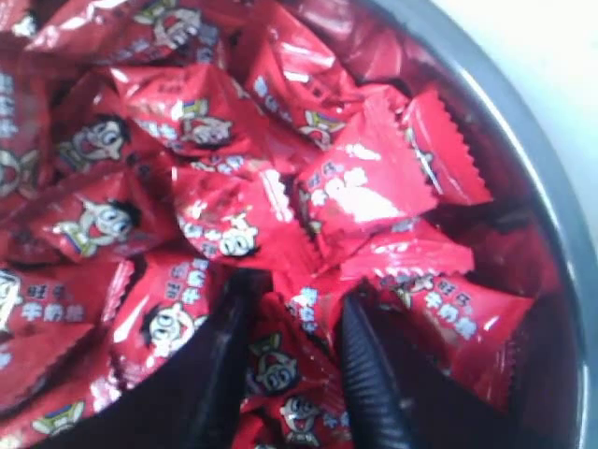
The red candies near column 360, row 192 lies at a distance from the spot at column 463, row 24 of about 6.8 centimeters.
The Euclidean distance from the spot at column 208, row 276 to the spot at column 197, row 380 measures 3.6 centimeters.
Measured point to point, the spot at column 89, row 149 and the spot at column 529, row 73 are 12.3 centimeters apart.
Measured from the camera, the red candies near column 360, row 192 is 10.0 centimeters away.
The z-distance from the camera to the spot at column 463, row 24 is 13.4 centimeters.
Checking the spot at column 197, row 380 against the spot at column 524, row 415, the farther from the camera turns out to be the spot at column 524, row 415.
